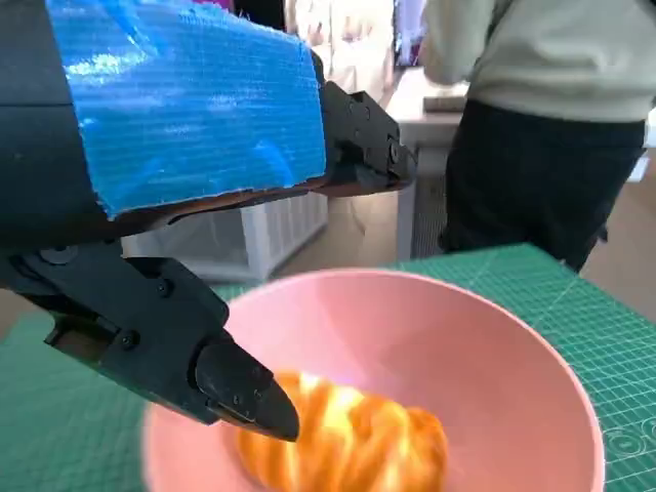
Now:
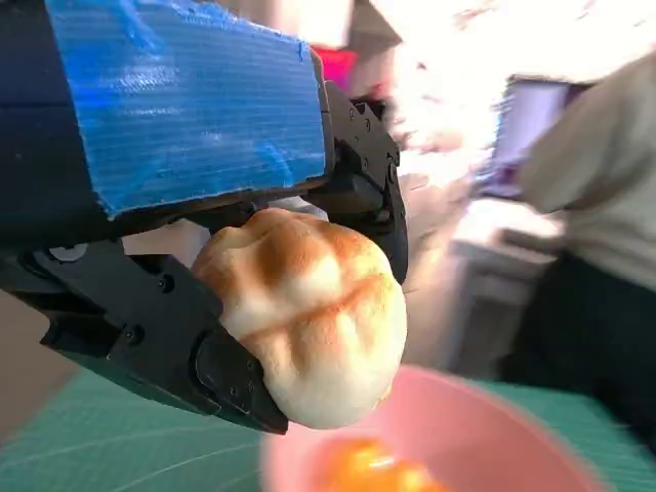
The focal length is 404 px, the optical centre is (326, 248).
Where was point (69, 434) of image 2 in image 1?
out of view
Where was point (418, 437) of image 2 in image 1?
[359, 341]
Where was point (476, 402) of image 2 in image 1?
[410, 287]
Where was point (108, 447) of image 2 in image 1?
[20, 459]
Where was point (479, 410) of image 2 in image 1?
[415, 294]
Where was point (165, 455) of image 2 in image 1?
[91, 445]
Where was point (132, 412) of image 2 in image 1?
[47, 411]
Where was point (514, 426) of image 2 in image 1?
[454, 301]
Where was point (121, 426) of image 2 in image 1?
[35, 431]
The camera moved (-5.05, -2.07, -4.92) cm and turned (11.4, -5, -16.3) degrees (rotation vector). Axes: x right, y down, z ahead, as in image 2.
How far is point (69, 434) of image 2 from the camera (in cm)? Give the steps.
Match in image 1: out of view, so can't triangulate
Estimated depth ≈ 30.5 cm
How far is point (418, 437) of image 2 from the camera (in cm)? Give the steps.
Match in image 1: (359, 341)
Lens distortion: small
With the camera's turn undone = (359, 341) rotated by (-11.4, 5, 16.3) degrees = (356, 443)
Parallax in x = 356 − 418 = -62 px
Pixels from centre = 356 − 326 = 30 px
Depth = (focal length × move right − pixels from centre × move ahead) ÷ parallax = (404 × (-5.05) − 30 × (-4.92)) ÷ (-62) = (-2040.2 − (-147.6)) ÷ (-62) = -1892.6 ÷ (-62) = 30.5 cm
